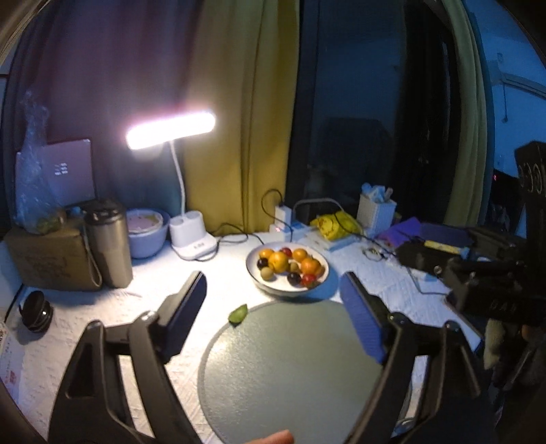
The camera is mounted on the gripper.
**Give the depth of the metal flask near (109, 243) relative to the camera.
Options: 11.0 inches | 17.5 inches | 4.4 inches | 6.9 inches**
11.0 inches

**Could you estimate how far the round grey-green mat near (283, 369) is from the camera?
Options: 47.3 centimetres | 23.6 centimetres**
23.6 centimetres

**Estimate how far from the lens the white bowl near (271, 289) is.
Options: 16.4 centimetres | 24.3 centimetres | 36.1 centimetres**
36.1 centimetres

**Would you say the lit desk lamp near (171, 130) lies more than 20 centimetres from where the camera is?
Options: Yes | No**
Yes

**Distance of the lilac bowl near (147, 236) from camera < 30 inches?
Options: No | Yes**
Yes

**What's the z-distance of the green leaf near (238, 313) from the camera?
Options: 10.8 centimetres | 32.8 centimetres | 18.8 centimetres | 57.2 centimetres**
32.8 centimetres

